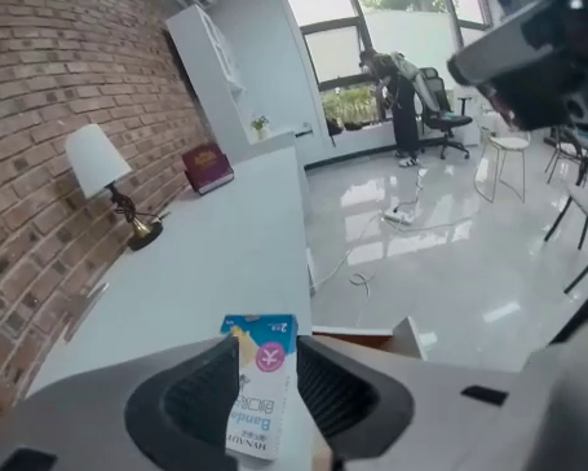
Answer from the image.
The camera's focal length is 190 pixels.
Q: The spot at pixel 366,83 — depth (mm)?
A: 2398 mm
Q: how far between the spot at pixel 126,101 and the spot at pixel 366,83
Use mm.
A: 3061 mm
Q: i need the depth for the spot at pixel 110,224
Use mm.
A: 478 mm
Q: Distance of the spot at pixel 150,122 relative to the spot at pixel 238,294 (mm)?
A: 1027 mm
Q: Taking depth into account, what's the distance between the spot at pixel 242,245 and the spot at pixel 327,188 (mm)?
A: 1982 mm
